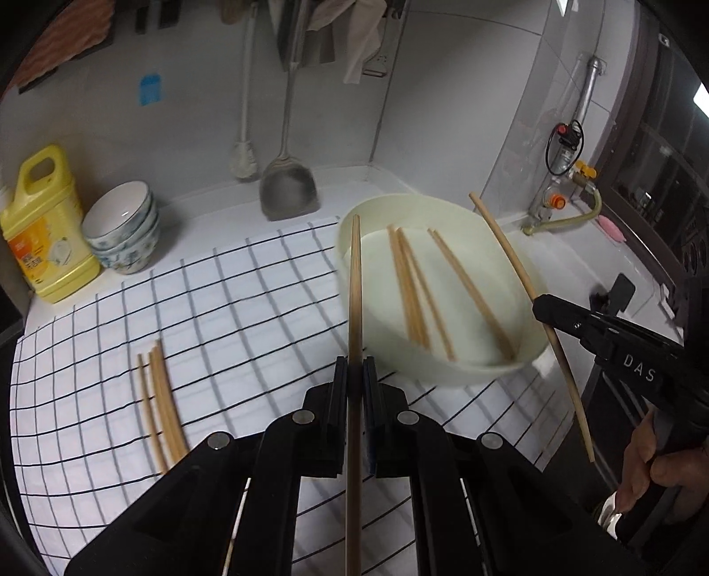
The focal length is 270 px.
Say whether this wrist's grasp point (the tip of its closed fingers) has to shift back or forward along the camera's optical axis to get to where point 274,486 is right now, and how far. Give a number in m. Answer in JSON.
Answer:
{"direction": "back", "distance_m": 0.079}

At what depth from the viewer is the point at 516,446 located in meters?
0.236

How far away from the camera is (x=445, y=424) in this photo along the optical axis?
249 mm

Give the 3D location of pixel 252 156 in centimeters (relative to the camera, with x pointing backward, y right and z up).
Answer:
(-38.1, -16.6, 22.8)

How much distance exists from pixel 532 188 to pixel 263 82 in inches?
23.63

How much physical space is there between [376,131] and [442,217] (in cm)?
25.7

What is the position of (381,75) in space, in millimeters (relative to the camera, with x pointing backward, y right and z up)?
(-354, 47, 382)

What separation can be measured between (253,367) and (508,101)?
0.478 m

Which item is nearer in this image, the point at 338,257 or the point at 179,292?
the point at 338,257

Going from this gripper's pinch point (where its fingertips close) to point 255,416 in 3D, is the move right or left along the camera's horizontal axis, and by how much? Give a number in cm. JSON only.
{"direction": "left", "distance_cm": 9.3}

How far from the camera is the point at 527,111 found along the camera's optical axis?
27.9 cm

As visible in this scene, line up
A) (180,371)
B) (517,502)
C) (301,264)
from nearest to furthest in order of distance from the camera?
(517,502), (180,371), (301,264)

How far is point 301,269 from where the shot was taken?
14.02 inches

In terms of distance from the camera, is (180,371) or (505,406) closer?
(180,371)

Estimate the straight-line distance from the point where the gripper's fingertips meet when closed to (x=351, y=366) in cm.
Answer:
0.6

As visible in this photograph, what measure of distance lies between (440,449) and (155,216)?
40.5 centimetres

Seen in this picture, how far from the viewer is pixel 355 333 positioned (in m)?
0.139

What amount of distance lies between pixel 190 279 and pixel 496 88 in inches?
19.87

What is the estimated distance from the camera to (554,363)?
0.328 m

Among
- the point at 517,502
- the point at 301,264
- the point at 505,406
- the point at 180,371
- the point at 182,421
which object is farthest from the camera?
the point at 301,264

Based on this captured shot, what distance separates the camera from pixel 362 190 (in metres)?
0.537

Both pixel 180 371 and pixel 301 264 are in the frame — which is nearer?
pixel 180 371

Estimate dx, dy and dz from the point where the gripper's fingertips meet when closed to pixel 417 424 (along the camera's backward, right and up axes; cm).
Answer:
(5.5, 2.0, -0.5)

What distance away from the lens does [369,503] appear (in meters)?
0.188

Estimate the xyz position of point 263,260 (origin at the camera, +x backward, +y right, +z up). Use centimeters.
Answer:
(-34.5, -12.1, 4.7)

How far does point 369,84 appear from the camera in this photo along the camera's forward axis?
0.402 m

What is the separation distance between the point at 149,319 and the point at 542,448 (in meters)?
0.506
